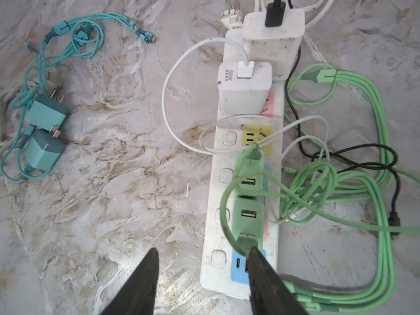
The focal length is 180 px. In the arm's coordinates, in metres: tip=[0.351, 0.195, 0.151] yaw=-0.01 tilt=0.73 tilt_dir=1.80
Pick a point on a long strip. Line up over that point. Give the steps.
Long strip: pixel (217, 237)
Spot straight below the gripper: (223, 230)
Offset right in the image ≈ -0.007 m
Offset up in the image ≈ -0.007 m
Image right, in the arm's axes = (cos(yaw), sin(yaw)) = (cos(-0.01), sin(-0.01)) = (1.000, -0.010)
Image up, in the arm's axes = (-sin(yaw), cos(yaw)) = (0.010, 1.000)
Move = offset right × image right + offset up × image up = -0.007 × (1.000, -0.010) + (-0.007) × (0.010, 1.000) = (-0.007, -0.007) m
New position = tip + move = (0.351, 0.195) + (-0.007, -0.007) = (0.344, 0.188) m
Length of the move = √((-0.007)² + (-0.007)²) = 0.010 m
Lined up before moving (within 0.02 m)? 0.010 < 0.02, so yes
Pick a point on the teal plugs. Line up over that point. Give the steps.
Teal plugs: pixel (46, 114)
Spot straight below the gripper: (223, 230)
Offset right in the image ≈ -0.270 m
Offset up in the image ≈ 0.148 m
Image right, in the arm's axes = (cos(yaw), sin(yaw)) = (cos(-0.01), sin(-0.01)) = (1.000, -0.010)
Image up, in the arm's axes = (-sin(yaw), cos(yaw)) = (0.010, 1.000)
Move = offset right × image right + offset up × image up = -0.270 × (1.000, -0.010) + 0.148 × (0.010, 1.000) = (-0.269, 0.151) m
New position = tip + move = (0.351, 0.195) + (-0.269, 0.151) = (0.082, 0.346) m
Length of the move = √((-0.269)² + 0.151²) = 0.308 m
Lined up before moving (within 0.02 m)? 0.308 ≥ 0.02, so no
